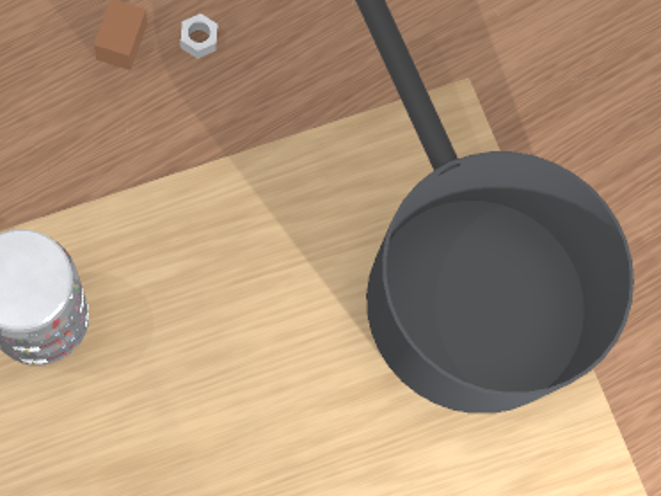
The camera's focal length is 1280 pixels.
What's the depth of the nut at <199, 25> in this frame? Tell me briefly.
The camera is 116.9 centimetres from the nut at <199, 25>.

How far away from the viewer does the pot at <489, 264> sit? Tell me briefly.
114.0 centimetres, roughly.

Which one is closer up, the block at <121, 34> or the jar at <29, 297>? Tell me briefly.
The jar.

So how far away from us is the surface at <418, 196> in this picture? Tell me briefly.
106.9 centimetres or so.

